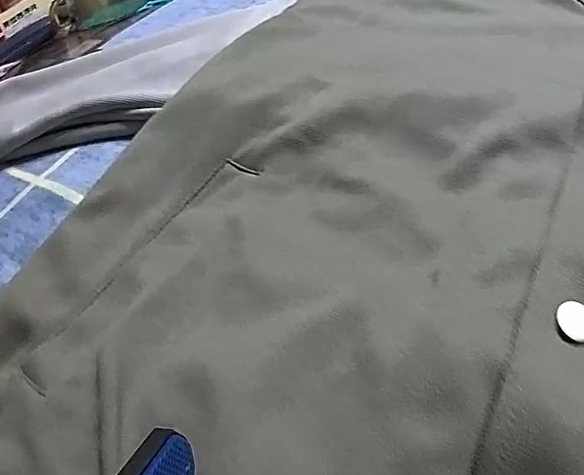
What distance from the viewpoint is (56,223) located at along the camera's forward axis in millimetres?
290

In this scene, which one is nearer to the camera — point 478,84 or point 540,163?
point 540,163

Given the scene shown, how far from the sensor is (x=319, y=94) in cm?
28.3

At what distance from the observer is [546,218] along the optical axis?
0.200 meters

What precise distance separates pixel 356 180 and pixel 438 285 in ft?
0.248

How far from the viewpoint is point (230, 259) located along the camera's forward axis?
0.741ft

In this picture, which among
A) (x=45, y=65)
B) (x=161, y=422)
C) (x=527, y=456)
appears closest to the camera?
(x=527, y=456)

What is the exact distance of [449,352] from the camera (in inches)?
6.35

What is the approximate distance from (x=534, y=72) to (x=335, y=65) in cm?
12.0

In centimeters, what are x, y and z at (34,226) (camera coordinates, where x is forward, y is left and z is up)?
(29.4, 15.9, 1.0)

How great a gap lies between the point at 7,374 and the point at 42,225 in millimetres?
114

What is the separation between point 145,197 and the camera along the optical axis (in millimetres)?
266

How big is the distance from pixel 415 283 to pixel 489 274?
2.8 cm

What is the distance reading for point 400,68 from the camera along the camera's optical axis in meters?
0.299

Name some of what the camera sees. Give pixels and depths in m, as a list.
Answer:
- olive-green jacket (379, 261): 0.207 m

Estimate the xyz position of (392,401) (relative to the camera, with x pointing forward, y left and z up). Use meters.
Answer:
(0.156, -0.030, -0.051)

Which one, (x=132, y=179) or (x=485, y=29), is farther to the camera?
(x=485, y=29)

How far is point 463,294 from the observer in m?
0.180
